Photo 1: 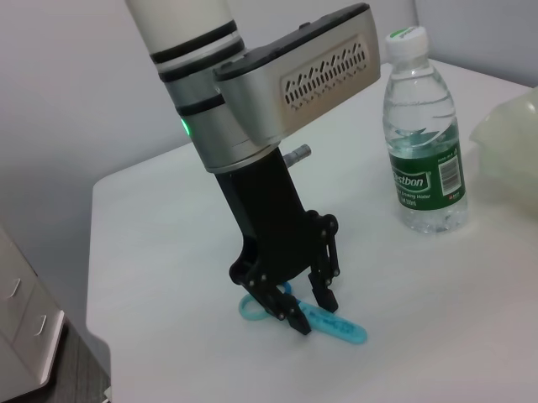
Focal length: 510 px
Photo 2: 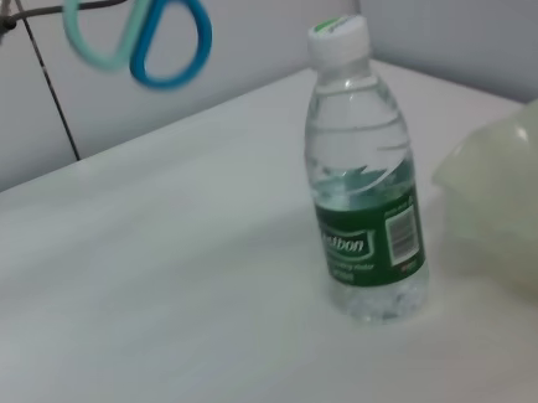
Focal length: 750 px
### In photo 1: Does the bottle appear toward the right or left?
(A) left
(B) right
B

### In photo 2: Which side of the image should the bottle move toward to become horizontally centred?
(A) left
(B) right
A

